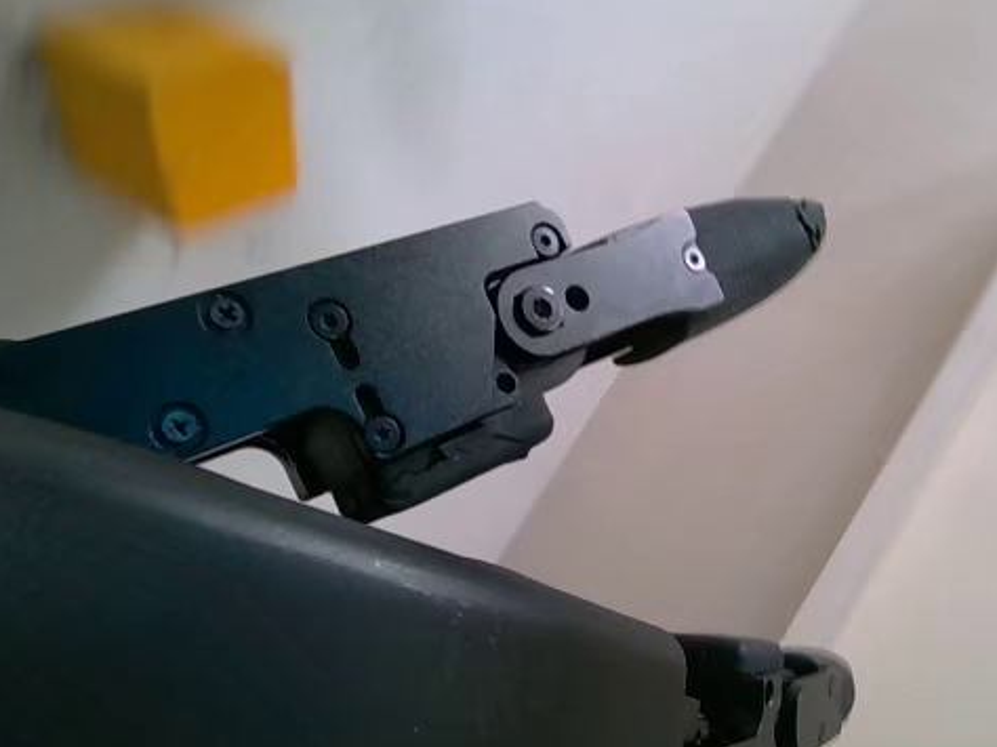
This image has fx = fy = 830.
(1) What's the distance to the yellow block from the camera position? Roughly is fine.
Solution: 224 mm
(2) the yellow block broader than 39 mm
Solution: yes
